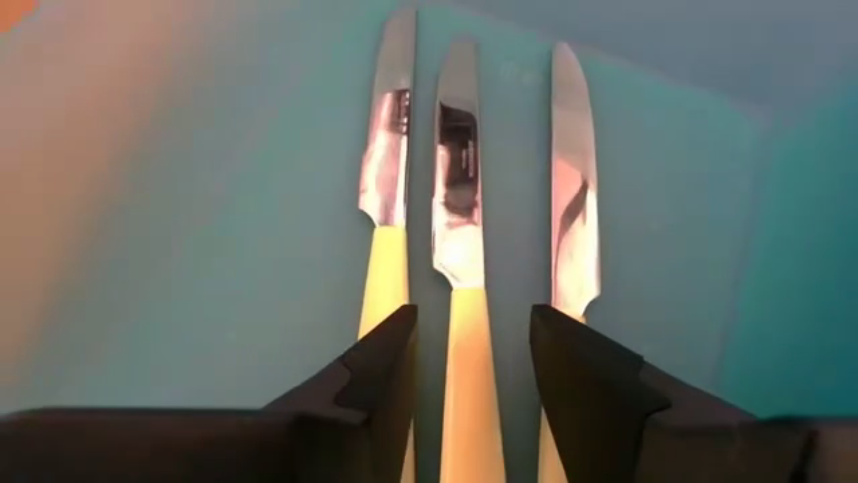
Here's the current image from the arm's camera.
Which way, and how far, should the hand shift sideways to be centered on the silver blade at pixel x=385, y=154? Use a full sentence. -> The off-center distance of the silver blade at pixel x=385, y=154 from the gripper centerline is 25 mm left.
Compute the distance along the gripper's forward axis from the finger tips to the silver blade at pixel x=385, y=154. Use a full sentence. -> Along the gripper's pointing direction, the silver blade at pixel x=385, y=154 lies ahead of the fingertips by 42 mm.
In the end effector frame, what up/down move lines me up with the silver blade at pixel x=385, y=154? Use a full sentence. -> In the gripper's own frame, the silver blade at pixel x=385, y=154's up/down displacement from the approach line is 36 mm up.
